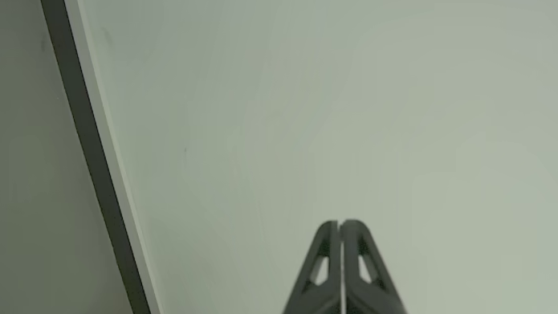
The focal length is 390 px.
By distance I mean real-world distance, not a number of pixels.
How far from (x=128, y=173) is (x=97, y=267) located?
20.9 cm

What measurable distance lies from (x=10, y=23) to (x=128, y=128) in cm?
22.9

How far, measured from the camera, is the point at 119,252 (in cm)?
88.6

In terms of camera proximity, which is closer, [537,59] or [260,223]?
[537,59]

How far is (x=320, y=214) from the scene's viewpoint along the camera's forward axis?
2.544 feet

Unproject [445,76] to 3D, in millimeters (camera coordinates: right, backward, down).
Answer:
(282, -646, -137)

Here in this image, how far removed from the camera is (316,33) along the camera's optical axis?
25.83 inches

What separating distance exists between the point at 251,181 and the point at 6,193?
383mm

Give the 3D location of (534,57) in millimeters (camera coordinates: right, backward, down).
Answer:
(419, -608, -167)

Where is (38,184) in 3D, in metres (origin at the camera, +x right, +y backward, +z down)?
(-0.394, -0.692, 0.047)

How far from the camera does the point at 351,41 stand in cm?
65.2

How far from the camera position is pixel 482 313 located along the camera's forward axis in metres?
0.809

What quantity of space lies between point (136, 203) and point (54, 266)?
18.6cm

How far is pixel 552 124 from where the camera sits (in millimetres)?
639

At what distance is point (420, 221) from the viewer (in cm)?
75.2

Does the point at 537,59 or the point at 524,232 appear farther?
the point at 524,232

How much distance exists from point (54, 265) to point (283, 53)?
54.1 cm

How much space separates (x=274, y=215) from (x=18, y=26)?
1.691ft

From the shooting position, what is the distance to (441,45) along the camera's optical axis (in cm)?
62.9

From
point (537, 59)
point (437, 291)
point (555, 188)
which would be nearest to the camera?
point (537, 59)

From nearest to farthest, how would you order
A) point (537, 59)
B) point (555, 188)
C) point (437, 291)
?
point (537, 59) → point (555, 188) → point (437, 291)

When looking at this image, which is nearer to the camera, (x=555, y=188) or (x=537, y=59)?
(x=537, y=59)

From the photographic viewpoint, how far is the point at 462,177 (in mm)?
703
